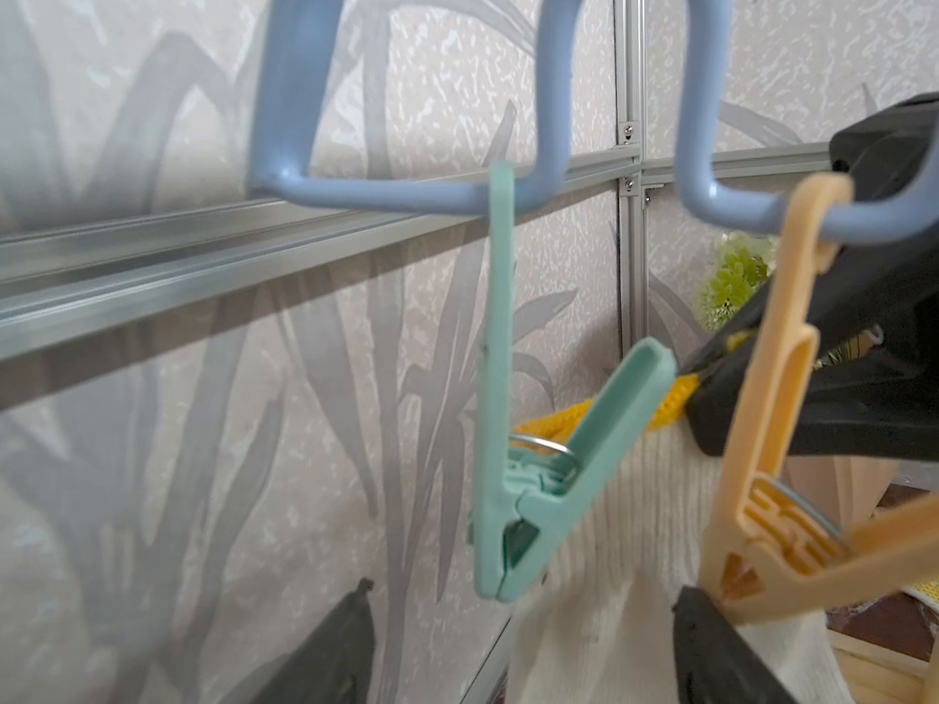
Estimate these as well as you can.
Question: In the gripper frame, how far must I translate up or down so I'm aligned with the beige clip in millimetres?
Answer: 19 mm up

Question: Does the end effector have to travel left to line up with the beige clip? Write 1 for yes and 0 for no.
Answer: 0

